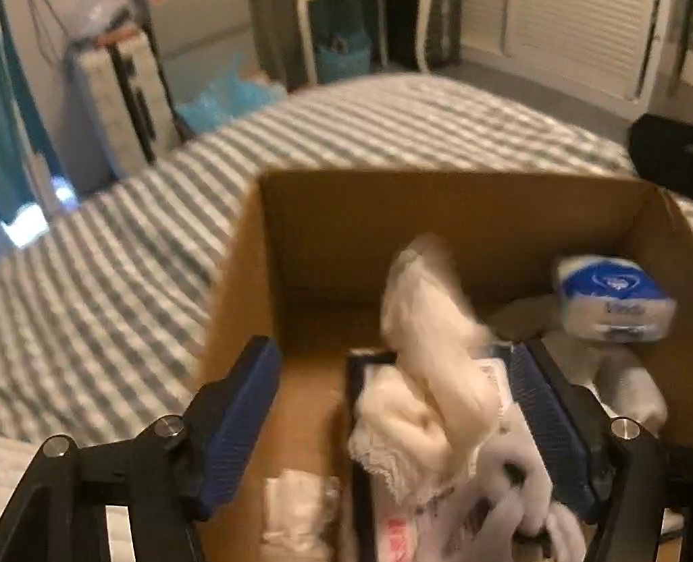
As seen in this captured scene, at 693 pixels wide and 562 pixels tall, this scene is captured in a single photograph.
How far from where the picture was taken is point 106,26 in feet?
3.43

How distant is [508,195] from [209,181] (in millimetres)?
267

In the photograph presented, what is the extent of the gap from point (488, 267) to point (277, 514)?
0.17 m

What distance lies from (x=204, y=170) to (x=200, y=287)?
0.14 meters

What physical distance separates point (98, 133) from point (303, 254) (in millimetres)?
1542

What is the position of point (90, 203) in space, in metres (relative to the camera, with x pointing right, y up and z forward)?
(-0.258, 0.069, 0.356)

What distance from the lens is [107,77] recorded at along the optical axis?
110.5cm

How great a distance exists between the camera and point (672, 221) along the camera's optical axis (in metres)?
0.16

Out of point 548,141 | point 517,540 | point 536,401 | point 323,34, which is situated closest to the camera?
point 536,401

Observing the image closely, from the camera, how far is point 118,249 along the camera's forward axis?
305 millimetres

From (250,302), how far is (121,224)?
0.23 meters

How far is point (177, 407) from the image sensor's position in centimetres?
22.4

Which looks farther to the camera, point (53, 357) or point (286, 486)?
point (53, 357)

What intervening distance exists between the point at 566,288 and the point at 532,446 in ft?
0.25

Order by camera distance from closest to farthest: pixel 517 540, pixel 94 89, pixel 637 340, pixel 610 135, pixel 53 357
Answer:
1. pixel 517 540
2. pixel 637 340
3. pixel 53 357
4. pixel 94 89
5. pixel 610 135

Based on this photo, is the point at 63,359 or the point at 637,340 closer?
the point at 637,340

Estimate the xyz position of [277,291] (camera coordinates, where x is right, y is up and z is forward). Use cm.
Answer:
(-3.7, -0.6, 22.1)

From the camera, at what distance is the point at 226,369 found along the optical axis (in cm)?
14.7

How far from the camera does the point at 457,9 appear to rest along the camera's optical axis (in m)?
1.84

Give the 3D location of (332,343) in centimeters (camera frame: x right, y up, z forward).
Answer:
(-0.8, -3.7, 24.5)

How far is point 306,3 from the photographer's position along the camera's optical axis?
140.5 cm

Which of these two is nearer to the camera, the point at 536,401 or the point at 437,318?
the point at 536,401

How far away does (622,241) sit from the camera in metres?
0.20
